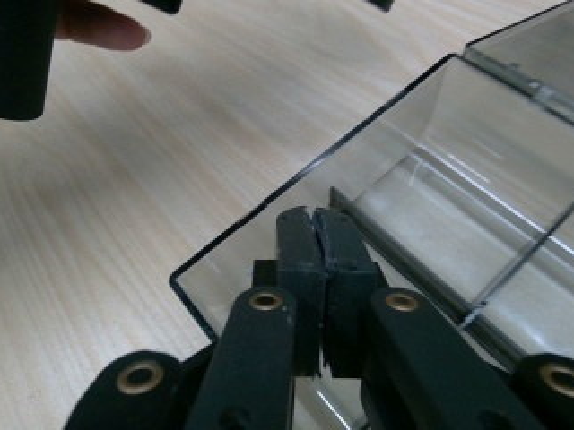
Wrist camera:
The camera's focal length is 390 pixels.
The depth gap between pixel column 357, row 197 and the farther pixel column 208, row 126 is 28 mm.
The range from the camera to pixel column 78, row 101 is 211 mm.
From the look of it, pixel column 406, row 276 is 146 mm from the camera.
Looking through the camera, pixel column 417, row 239 is about 153 mm away.
The camera sees pixel column 2, row 180 at a depth of 190 mm.
Between pixel column 417, row 239 and pixel column 357, row 197, the distance is 29 mm.
In this image, the depth of pixel column 533, row 34 is roughly 198 mm.
As the crow flies, pixel column 533, row 34 to pixel column 208, row 126 is 170 mm.
